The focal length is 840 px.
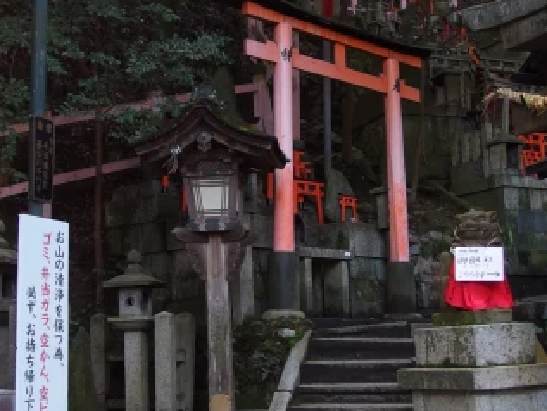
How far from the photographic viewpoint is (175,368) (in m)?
10.2

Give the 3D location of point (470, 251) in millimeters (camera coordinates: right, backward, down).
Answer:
(1550, -6590, 365)

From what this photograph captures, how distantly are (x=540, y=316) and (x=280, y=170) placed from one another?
4.08 metres

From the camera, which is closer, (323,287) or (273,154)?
(273,154)

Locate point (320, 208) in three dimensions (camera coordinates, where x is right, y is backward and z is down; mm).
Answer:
(838, -15070, 59)

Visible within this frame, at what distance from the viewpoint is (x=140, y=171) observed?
51.1 feet

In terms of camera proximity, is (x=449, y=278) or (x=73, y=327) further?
(x=73, y=327)

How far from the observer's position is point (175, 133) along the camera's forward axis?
1035 cm

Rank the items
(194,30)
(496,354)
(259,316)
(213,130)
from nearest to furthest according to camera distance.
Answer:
(496,354) → (213,130) → (259,316) → (194,30)

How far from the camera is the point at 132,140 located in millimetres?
12603

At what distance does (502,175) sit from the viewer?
55.6 feet

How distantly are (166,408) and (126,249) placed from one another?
4.60 metres

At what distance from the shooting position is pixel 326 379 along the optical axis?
10.6 metres

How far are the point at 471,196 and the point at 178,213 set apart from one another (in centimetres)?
723

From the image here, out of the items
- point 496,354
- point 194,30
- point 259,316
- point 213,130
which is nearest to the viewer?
point 496,354

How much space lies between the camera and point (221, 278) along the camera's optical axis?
1029 cm

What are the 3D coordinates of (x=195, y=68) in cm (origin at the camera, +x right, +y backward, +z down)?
(-131, -1439, -231)

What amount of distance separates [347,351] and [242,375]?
1.46 m

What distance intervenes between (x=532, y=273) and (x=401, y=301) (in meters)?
3.62

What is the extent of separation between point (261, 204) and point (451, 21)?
952cm

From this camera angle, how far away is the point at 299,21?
12806 mm

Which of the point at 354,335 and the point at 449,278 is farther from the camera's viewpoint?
the point at 354,335

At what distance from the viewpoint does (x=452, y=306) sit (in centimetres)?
658
